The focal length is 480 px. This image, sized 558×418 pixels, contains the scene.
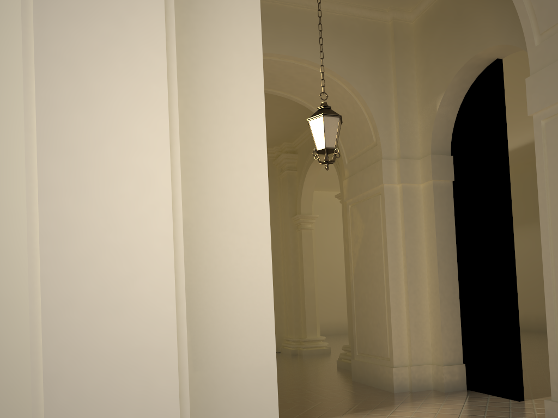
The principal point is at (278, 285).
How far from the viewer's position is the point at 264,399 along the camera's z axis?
106 inches

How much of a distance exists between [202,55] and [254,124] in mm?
468

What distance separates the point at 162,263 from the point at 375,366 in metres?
7.00

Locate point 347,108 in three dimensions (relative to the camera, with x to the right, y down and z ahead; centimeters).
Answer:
(125, -321, 865)

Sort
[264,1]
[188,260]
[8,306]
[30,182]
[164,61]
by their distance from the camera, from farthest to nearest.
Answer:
1. [264,1]
2. [8,306]
3. [188,260]
4. [164,61]
5. [30,182]

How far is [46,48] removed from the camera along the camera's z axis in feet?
6.67

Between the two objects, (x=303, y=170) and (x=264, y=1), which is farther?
(x=303, y=170)

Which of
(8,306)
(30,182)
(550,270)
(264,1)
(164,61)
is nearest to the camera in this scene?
(30,182)

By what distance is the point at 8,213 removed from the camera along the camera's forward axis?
11.7 ft

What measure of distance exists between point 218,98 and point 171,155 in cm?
66

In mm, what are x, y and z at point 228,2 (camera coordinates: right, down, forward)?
(-292, -1619, 2731)

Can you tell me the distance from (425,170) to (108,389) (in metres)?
7.35

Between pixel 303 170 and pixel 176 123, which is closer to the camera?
pixel 176 123

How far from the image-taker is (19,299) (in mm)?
3554

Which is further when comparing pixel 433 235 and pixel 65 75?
pixel 433 235

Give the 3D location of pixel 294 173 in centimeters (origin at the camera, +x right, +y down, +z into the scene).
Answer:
(49, -350, 1500)

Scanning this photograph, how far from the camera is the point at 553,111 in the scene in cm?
505

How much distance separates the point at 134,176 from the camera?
2125mm

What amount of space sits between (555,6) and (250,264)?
4656mm

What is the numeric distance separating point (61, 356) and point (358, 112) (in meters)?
7.69

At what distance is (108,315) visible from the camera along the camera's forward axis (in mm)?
2063

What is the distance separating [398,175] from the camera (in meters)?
8.24

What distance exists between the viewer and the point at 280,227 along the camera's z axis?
613 inches
